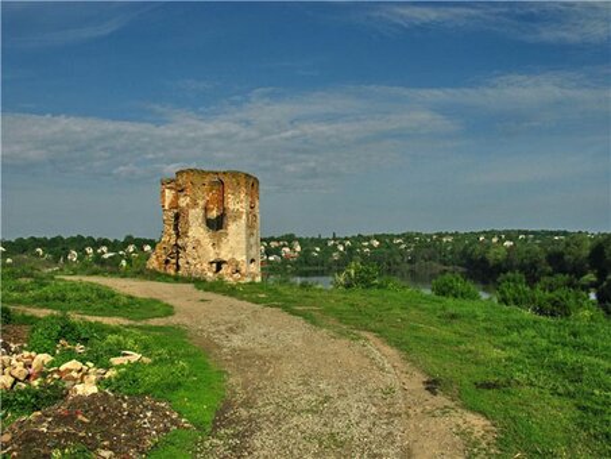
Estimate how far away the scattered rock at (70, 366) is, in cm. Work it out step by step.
Edge pixels: (58, 367), (82, 366)
True size ≈ 39.3 cm
Apparent size = √((82 - 58)² + (367 - 366)²) = 24 px
Focal length ≈ 610 px
Depth = focal length · true size / apparent size = 610 · 39.3 / 24 = 998.9 cm
